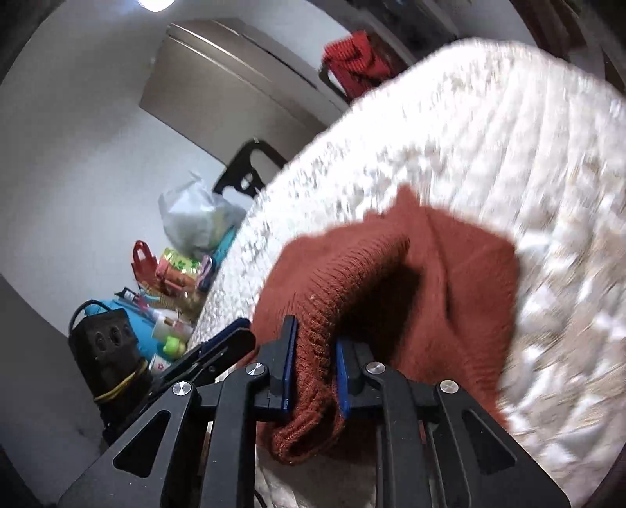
The spot at pixel column 438, row 392 — depth? Answer: ~0.062 metres
From this vantage point, how far off is the spot at pixel column 164, row 358? Answer: ~0.590 metres
Depth reading at the spot at pixel column 279, row 403? Answer: ~0.068 metres
Estimate how far from the lens the spot at pixel column 332, row 219 is. Answer: ~0.301 metres
